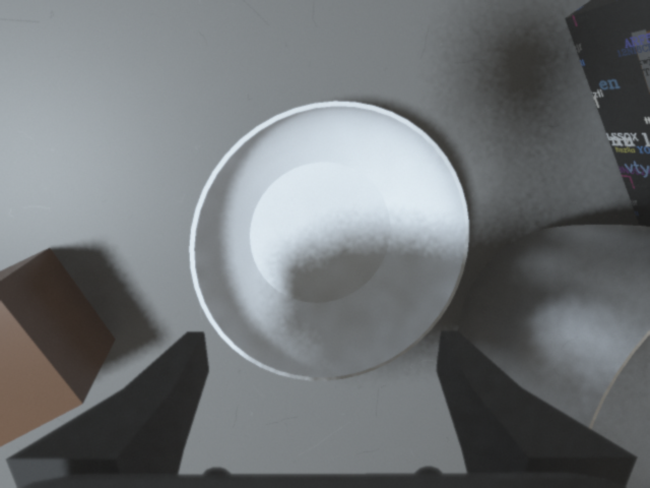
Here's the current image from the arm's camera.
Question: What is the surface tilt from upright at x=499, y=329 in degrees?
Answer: Approximately 8°

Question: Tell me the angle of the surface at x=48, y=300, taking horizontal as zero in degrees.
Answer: Approximately 90°

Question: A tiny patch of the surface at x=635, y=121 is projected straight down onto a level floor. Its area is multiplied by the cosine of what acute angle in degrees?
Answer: Approximately 90°

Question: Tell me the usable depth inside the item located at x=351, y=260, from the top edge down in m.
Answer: Approximately 0.031 m

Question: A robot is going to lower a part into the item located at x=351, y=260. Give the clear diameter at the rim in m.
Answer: Approximately 0.114 m

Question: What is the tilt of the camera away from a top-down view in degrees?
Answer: Approximately 20°

